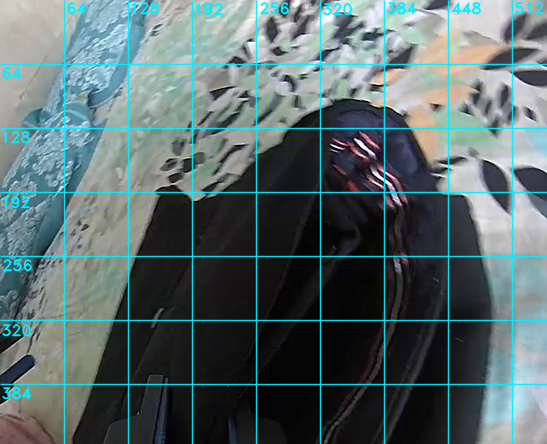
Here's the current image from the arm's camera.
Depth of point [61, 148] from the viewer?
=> About 84.9 centimetres
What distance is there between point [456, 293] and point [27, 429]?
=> About 56.7 centimetres
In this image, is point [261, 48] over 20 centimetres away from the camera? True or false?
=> True
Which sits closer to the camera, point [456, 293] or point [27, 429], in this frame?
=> Point [456, 293]
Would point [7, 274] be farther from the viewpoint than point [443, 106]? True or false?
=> True
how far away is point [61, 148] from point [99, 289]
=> About 51.7 centimetres
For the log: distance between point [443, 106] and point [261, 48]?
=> About 30.8 centimetres
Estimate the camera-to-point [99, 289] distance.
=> About 50.1 centimetres
